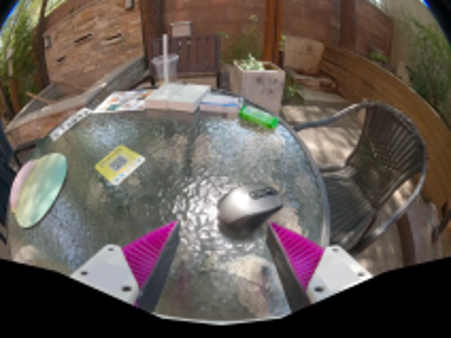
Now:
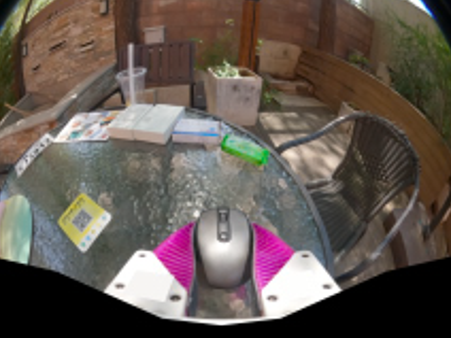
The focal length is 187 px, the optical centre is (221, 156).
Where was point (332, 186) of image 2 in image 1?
[345, 171]
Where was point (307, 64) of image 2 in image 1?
[329, 60]
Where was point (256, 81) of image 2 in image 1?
[279, 75]
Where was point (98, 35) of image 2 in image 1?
[125, 28]
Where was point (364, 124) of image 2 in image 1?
[375, 112]
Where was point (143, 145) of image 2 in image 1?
[175, 113]
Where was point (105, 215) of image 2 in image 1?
[139, 158]
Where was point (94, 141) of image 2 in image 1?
[132, 111]
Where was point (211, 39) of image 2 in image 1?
[237, 34]
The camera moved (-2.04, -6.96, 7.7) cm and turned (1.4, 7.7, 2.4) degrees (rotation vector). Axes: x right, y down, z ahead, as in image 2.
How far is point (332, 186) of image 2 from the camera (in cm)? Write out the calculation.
In image 1: (345, 171)
Lens distortion: too large to triangulate
Estimated depth ≈ 77.4 cm
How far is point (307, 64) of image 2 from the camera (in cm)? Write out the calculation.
In image 1: (329, 60)
Lens distortion: too large to triangulate
Estimated depth ≈ 279.8 cm
